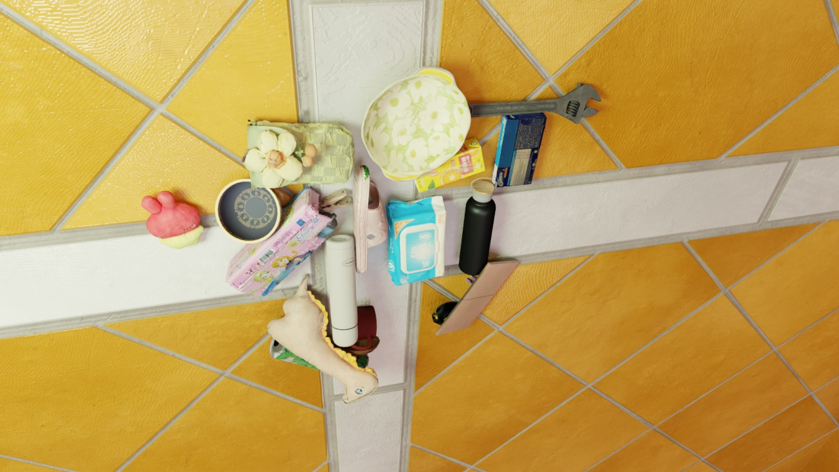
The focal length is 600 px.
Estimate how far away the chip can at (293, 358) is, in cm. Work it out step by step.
Edge pixels: (269, 350), (367, 366)
True size parallel to the image plane: about 22.2 cm
Size in the image = sqrt((367 - 269)^2 + (366 - 350)^2) = 99 px
Depth = focal length * true size / size in the image = 600 * 22.2 / 99 = 134.5 cm
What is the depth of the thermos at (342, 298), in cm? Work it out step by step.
Edge pixels: (338, 234), (344, 348)
True size parallel to the image plane: about 22.2 cm
Size in the image = sqrt((344 - 338)^2 + (348 - 234)^2) = 114 px
Depth = focal length * true size / size in the image = 600 * 22.2 / 114 = 116.8 cm
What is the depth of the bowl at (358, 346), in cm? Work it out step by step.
Edge pixels: (336, 347), (379, 339)
True size parallel to the image plane: about 9.8 cm
Size in the image = sqrt((379 - 336)^2 + (347 - 339)^2) = 44 px
Depth = focal length * true size / size in the image = 600 * 9.8 / 44 = 133.6 cm
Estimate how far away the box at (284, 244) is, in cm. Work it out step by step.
Edge pixels: (226, 283), (318, 194)
True size parallel to the image plane: about 23.8 cm
Size in the image = sqrt((318 - 226)^2 + (283 - 194)^2) = 128 px
Depth = focal length * true size / size in the image = 600 * 23.8 / 128 = 111.6 cm
